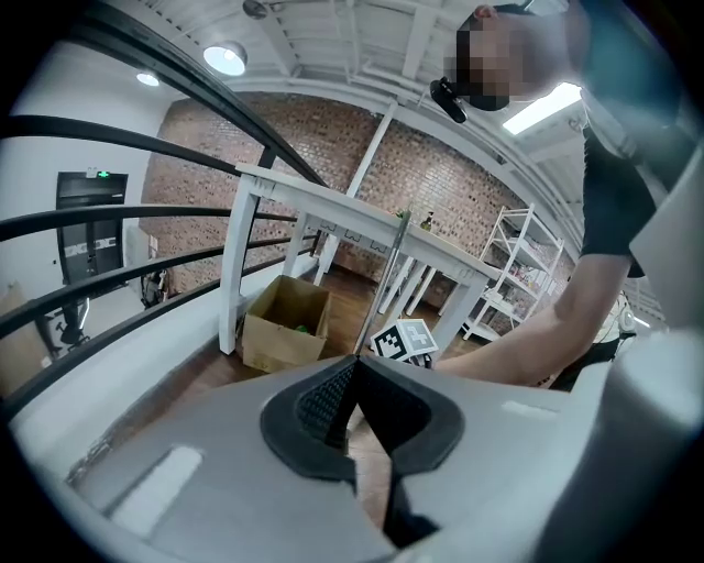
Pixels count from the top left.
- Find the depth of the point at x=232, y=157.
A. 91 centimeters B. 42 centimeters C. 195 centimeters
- C
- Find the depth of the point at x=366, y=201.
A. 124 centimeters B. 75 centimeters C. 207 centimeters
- C
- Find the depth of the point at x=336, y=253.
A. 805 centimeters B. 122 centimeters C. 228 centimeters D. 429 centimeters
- C
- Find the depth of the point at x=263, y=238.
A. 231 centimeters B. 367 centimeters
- A
